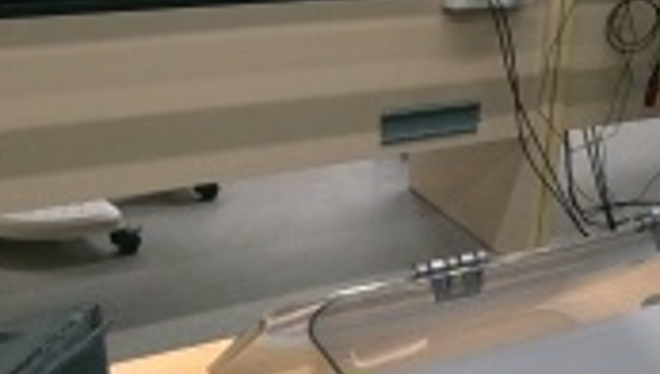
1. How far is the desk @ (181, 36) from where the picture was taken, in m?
approximately 1.350 meters
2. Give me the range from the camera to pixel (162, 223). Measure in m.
approximately 2.109 meters
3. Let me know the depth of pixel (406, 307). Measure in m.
approximately 0.287 meters
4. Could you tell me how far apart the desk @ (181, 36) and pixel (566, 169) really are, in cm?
approximately 86.7 centimeters
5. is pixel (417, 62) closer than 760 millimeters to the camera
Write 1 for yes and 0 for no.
0
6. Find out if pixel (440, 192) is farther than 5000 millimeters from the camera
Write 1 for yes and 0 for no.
0
